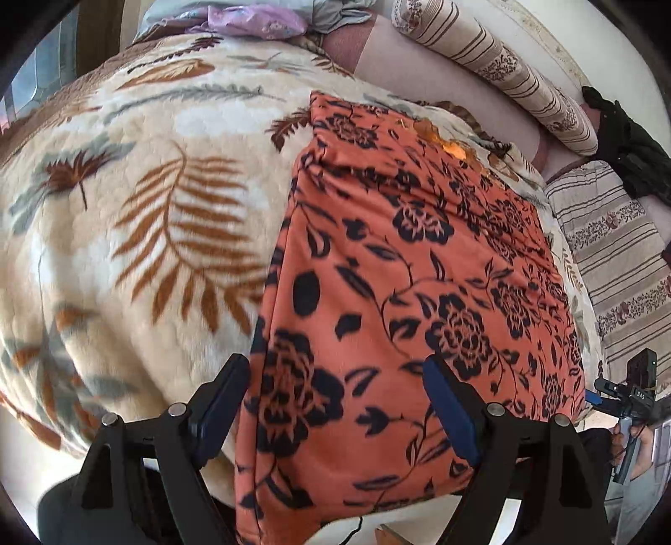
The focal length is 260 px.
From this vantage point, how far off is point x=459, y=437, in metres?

The camera is 0.067 metres from point x=459, y=437.

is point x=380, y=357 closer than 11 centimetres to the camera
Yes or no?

no

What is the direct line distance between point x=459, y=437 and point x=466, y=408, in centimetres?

My estimate is 1.0 centimetres.

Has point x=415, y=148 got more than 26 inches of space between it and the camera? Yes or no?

no

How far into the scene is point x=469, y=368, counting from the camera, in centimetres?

The depth is 17.3 centimetres.

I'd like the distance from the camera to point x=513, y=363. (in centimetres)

I'd say 19.4 centimetres.

